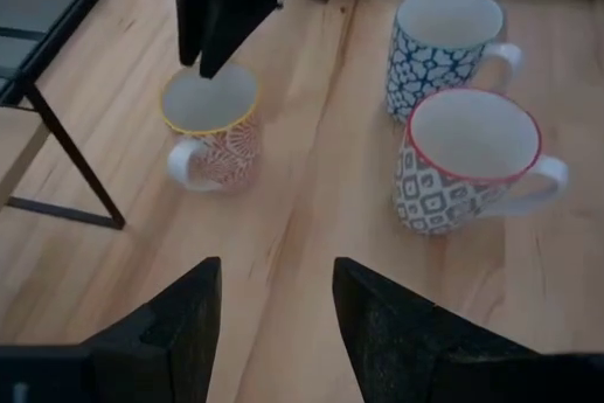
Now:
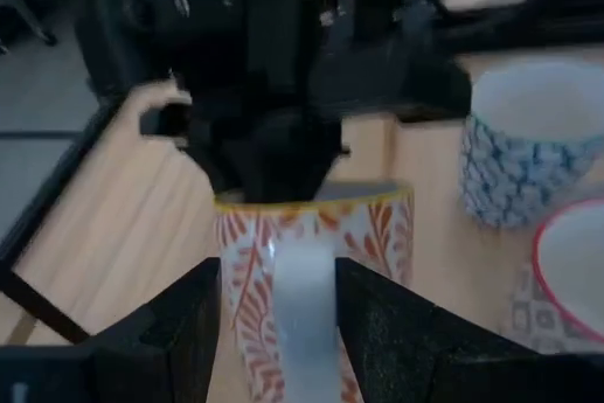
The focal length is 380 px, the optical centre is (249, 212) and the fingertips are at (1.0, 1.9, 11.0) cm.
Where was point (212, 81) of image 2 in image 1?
out of view
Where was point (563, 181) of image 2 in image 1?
[450, 81]
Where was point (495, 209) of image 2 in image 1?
[405, 105]
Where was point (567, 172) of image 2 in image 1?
[453, 73]
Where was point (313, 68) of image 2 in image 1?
out of view
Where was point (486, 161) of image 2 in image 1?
[402, 63]
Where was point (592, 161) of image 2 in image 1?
[471, 66]
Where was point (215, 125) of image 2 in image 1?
out of view
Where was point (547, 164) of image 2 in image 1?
[440, 65]
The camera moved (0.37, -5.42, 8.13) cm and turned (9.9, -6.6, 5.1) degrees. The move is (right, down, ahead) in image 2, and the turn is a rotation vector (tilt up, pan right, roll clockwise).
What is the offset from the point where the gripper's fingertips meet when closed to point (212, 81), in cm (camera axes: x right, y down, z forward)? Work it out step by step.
Same point in image 1: out of view, so can't triangulate
Depth by eye ≈ 16.5 cm
Right of the camera = (x - centre x) × depth / focal length = (212 - 249) × 16.5 / 380 = -1.6 cm
Down from the camera = (y - centre y) × depth / focal length = (81 - 212) × 16.5 / 380 = -5.7 cm
Offset = (right, down, depth) - fingertips = (-1.6, -5.7, 16.5) - (1.0, 1.9, 11.0) = (-2.6, -7.6, 5.5) cm
If I closed now, would that point be between the fingertips? no
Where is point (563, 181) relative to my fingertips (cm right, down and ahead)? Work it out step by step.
Same point in image 1: (450, 81)
Lens distortion: small
Corrected for the turn = (450, 81) rotated by (-9.9, 6.6, -5.1) degrees = (488, 125)
Shift in x = 488 - 563 = -75 px
Pixels from centre = 488 - 249 = 239 px
Depth = (focal length × move right - pixels from centre × move ahead) / shift = (380 × 0.37 - 239 × 8.13) / (-75) = (140.6 - 1943.07) / (-75) = -1802.47 / (-75) = 24.0 cm
Right of the camera ≈ 20.2 cm
Down from the camera ≈ -2.0 cm
Offset = (right, down, depth) - fingertips = (20.2, -2.0, 24.0) - (1.0, 1.9, 11.0) = (19.2, -3.9, 13.0) cm
If I closed now, would that point be between the fingertips? no
